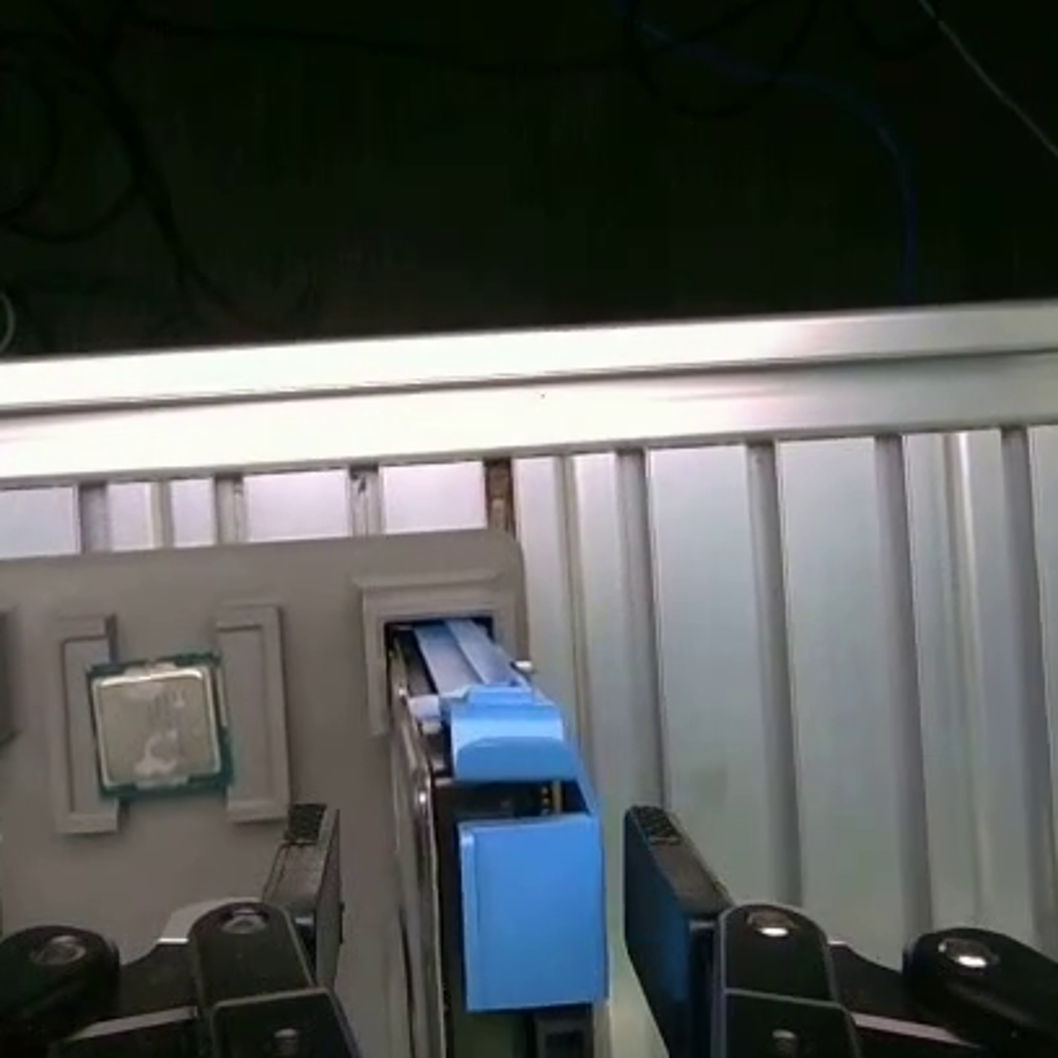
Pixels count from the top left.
If someone said the disk is nearer the camera than the processor chip located at (154,727), would they be wrong or right?
right
Using pixel coordinates with the origin at the top-left corner, does the processor chip located at (154,727) have a larger x value than the disk?
no
If you subtract the horizontal image position of the processor chip located at (154,727) from that of the disk, measured from the left edge, is the result positive?
yes
